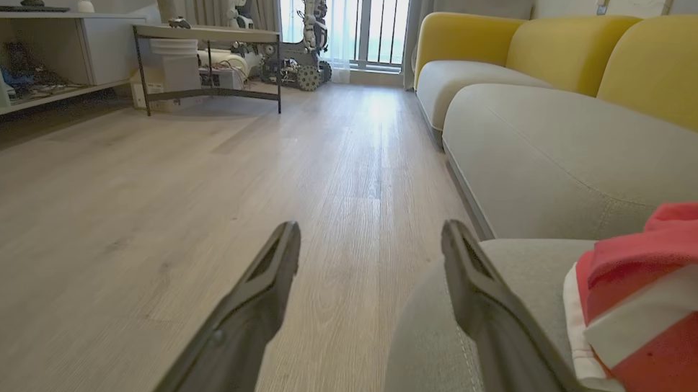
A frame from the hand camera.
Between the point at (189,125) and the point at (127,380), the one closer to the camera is the point at (127,380).
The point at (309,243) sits 949 mm from the camera.
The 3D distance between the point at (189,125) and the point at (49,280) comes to 1259 mm.
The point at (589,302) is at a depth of 200 mm.
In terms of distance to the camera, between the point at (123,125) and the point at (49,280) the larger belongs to the point at (123,125).
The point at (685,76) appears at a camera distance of 973 mm.
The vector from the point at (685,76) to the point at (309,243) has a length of 1201 mm.
